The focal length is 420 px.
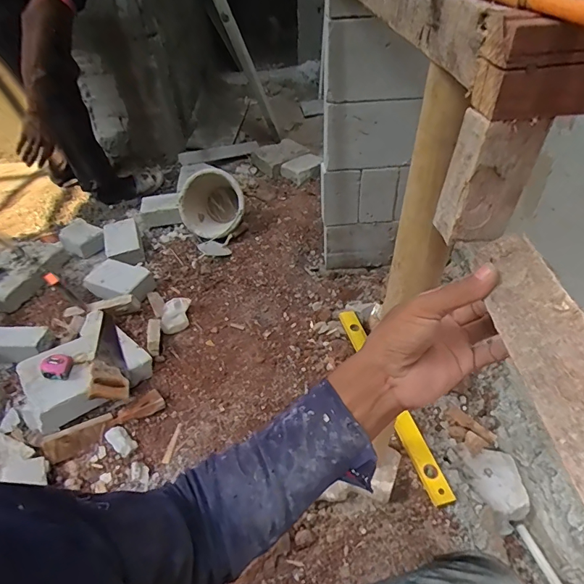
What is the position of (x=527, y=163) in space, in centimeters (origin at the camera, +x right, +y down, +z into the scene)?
(18.0, -9.8, 31.7)

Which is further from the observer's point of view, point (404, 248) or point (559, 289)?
point (404, 248)

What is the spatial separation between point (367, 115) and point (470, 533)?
3.392 feet

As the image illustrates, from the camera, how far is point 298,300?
1.359 meters

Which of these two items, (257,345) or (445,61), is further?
(257,345)

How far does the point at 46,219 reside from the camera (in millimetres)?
1669

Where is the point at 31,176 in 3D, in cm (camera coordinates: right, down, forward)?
(-108.1, -48.0, 172.7)

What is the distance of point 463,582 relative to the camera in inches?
20.30

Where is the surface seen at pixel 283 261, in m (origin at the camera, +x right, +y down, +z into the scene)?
(-0.029, -0.106, 1.469)

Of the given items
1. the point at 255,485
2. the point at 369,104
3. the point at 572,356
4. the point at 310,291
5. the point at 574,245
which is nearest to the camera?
the point at 572,356

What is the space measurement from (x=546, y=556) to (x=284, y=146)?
1.727 meters

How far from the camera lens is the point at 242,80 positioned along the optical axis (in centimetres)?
259.3

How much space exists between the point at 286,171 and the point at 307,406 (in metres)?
1.613

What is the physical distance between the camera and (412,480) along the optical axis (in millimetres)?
947

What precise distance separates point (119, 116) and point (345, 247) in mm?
1079

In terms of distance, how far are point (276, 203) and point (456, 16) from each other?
1455 mm

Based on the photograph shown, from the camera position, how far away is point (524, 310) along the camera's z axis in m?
0.301

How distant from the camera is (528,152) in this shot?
312 mm

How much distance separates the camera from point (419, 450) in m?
0.975

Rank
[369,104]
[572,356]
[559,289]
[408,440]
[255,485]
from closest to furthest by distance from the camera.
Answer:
[572,356], [559,289], [255,485], [408,440], [369,104]

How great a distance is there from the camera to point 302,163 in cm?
186.9

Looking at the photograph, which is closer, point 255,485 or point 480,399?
point 255,485

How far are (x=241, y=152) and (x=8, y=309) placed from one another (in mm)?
1222
